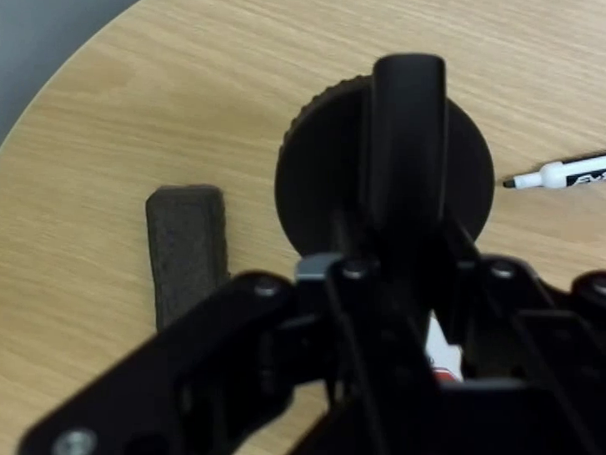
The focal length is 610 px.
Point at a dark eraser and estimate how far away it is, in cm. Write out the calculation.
Pixel: (183, 208)
Edge pixels: (150, 258), (226, 252)
Apparent span = sqrt((226 - 150)^2 + (258 - 252)^2) = 76 px
Actual span ≈ 5.4 cm
Distance from the camera = focal length * actual span / apparent span = 610 * 5.4 / 76 = 43.3 cm
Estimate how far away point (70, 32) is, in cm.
67.8
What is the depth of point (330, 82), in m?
0.413
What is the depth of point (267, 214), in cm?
44.0
